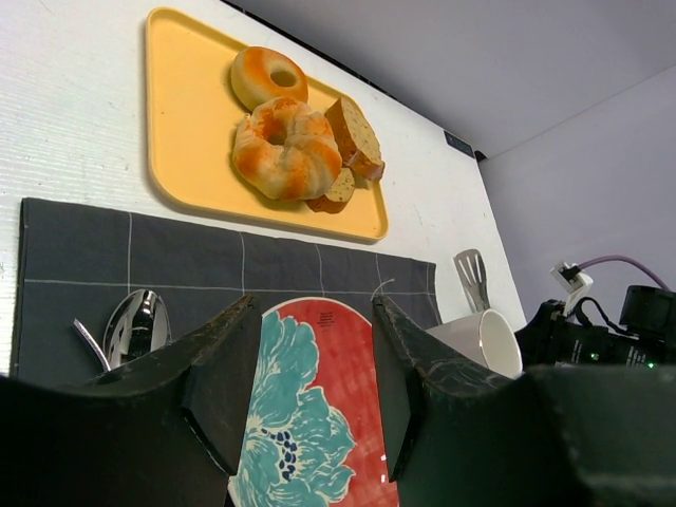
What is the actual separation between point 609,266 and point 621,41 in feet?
1.208

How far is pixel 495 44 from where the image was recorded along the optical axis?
0.641 metres

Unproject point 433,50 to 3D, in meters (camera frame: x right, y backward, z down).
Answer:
(0.162, -0.642, -0.323)

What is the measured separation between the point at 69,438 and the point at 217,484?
57mm

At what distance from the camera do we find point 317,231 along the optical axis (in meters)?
0.464

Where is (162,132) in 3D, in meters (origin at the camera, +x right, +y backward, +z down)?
(-0.149, -0.367, -0.111)

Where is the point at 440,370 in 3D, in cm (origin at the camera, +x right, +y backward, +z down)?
(2.1, -8.0, 2.2)

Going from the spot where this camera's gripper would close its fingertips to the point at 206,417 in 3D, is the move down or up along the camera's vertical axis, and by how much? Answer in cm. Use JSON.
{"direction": "down", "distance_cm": 1.7}

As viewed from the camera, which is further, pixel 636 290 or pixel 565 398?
pixel 636 290

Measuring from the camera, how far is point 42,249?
0.892 ft

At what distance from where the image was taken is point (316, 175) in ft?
1.344

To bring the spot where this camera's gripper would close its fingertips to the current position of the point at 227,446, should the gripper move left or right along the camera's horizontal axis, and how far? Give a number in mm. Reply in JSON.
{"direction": "left", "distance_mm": 21}

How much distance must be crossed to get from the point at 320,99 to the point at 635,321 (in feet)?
1.582

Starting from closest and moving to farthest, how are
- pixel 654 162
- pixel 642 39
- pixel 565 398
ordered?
pixel 565 398 < pixel 642 39 < pixel 654 162

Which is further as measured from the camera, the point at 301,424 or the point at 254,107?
the point at 254,107

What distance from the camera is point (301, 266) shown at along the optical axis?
16.79 inches

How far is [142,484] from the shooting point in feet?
0.209

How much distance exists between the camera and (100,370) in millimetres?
273

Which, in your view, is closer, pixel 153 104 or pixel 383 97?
pixel 153 104

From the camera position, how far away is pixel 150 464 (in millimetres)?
63

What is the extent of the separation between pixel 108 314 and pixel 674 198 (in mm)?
828

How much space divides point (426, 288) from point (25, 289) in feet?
1.469

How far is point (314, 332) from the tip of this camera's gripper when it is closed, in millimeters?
250

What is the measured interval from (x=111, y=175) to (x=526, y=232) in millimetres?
774

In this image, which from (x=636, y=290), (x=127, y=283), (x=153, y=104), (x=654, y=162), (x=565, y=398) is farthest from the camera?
(x=654, y=162)

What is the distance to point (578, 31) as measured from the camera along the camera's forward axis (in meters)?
0.624

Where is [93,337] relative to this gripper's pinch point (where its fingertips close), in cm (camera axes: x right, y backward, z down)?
(-15.3, -12.6, 3.7)
